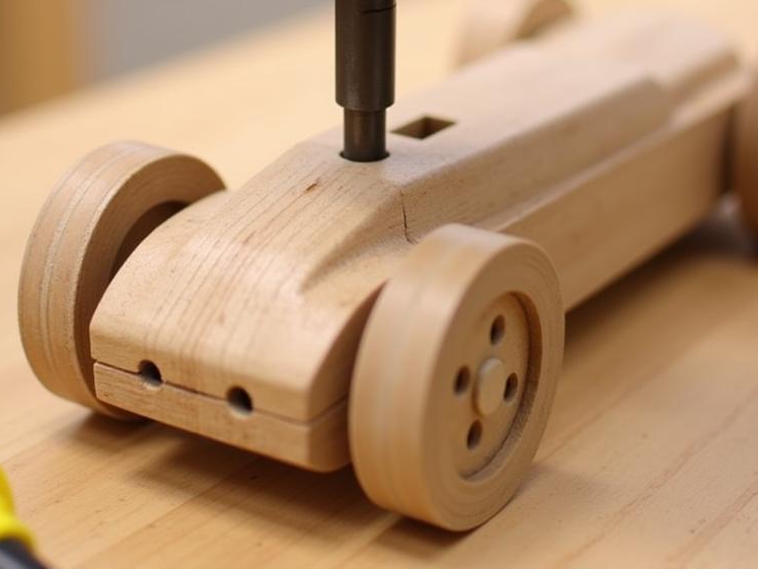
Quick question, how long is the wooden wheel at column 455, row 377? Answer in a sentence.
Along its longest axis, the wooden wheel at column 455, row 377 measures 0.048 m.
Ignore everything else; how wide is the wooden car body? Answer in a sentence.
The wooden car body measures 0.051 m across.
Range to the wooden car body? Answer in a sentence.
The wooden car body appears at a camera distance of 0.418 m.
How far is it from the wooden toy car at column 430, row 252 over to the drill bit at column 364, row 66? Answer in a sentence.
The wooden toy car at column 430, row 252 and the drill bit at column 364, row 66 are 0.045 m apart.
